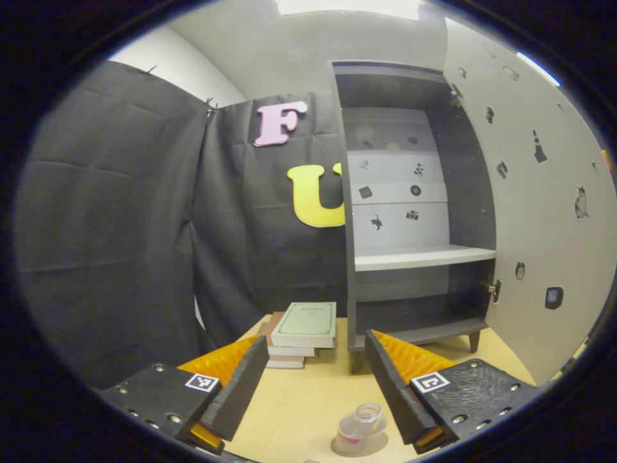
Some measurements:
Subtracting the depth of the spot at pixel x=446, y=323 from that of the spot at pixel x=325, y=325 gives 155 millimetres.
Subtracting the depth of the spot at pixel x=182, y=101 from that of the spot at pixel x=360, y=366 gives -378 millimetres.
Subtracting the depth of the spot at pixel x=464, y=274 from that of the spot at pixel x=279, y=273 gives 431 millimetres.
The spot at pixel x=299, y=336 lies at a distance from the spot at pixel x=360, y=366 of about 191 millimetres.
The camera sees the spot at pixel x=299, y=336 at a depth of 476 millimetres.
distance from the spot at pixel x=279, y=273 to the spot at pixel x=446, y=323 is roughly 709 millimetres
